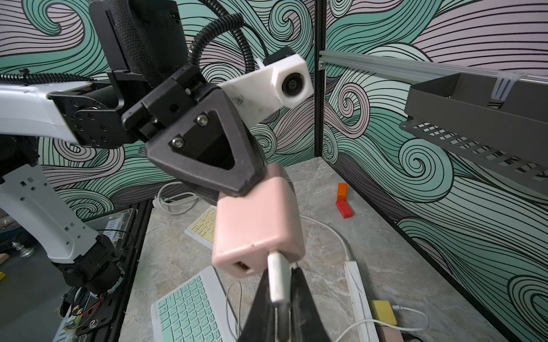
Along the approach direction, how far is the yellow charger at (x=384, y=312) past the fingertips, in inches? ~6.2in
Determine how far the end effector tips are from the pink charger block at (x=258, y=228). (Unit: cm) ~2.7cm
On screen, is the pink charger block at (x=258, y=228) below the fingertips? No
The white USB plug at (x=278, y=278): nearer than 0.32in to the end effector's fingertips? No
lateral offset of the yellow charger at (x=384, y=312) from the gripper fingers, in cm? Right 20.4cm
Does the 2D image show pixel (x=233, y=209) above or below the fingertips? Above
